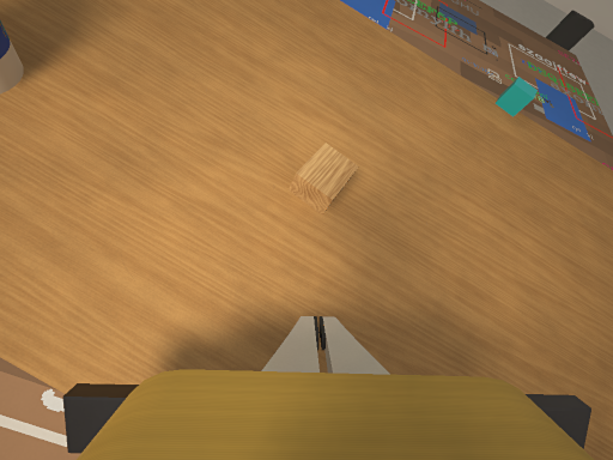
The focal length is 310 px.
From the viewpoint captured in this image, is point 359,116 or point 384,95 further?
point 384,95

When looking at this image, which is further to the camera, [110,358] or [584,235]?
[584,235]

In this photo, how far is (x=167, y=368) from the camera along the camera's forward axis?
0.396 feet

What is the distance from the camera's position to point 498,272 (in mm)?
204

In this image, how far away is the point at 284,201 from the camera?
17.7 centimetres

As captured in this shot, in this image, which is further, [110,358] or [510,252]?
[510,252]

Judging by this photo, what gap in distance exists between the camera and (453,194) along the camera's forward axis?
229 mm

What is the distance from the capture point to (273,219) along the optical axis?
0.169m

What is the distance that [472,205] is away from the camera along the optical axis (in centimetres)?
23.0

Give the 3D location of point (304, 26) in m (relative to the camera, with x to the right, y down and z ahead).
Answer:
(-0.002, -0.185, 0.278)

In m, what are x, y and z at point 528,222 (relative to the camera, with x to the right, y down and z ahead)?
(0.176, -0.006, 0.242)

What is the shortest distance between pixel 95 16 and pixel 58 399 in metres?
0.228

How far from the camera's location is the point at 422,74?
304mm

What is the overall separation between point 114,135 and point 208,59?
9.4 centimetres

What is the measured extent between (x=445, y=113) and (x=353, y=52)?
10.3cm

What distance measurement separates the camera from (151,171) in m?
0.160

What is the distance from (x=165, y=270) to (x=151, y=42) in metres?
0.165
